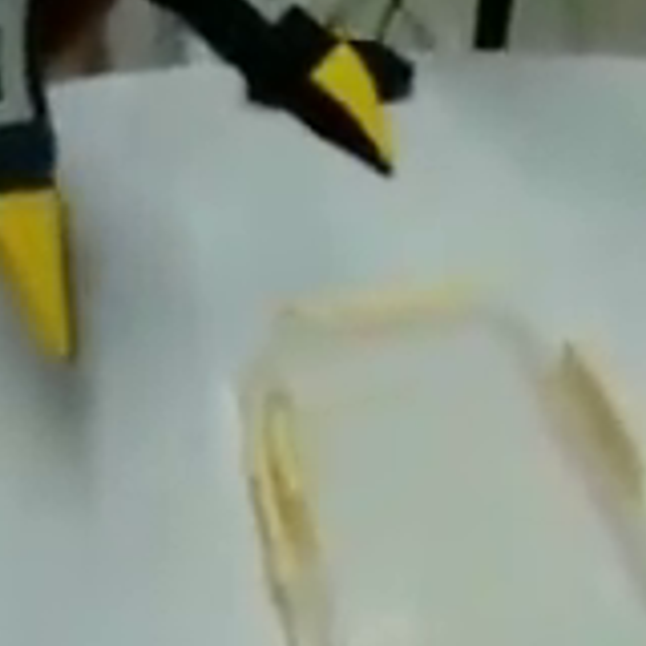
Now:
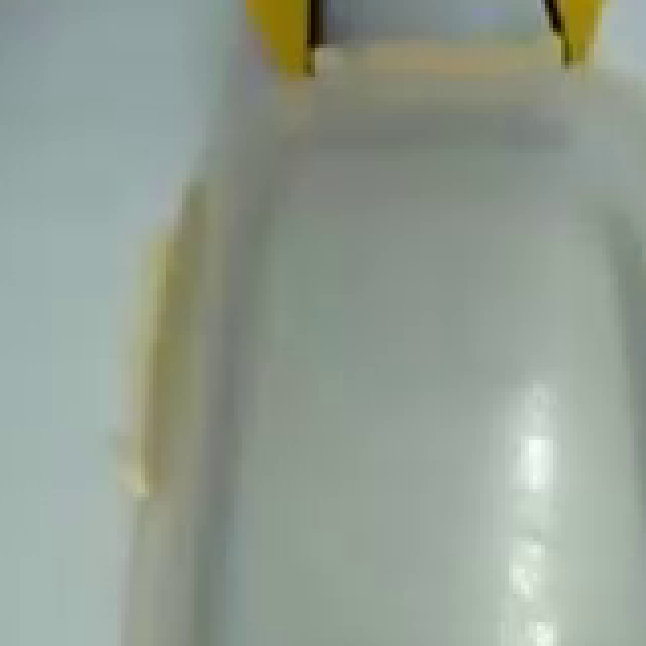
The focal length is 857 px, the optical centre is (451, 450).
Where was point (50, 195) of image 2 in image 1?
[11, 416]
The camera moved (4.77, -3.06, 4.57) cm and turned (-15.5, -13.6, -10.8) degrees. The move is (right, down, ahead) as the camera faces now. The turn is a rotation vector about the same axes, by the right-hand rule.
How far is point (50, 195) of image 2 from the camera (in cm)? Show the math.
In image 1: (11, 416)
Lens distortion: too large to triangulate
Depth by eye ≈ 23.2 cm
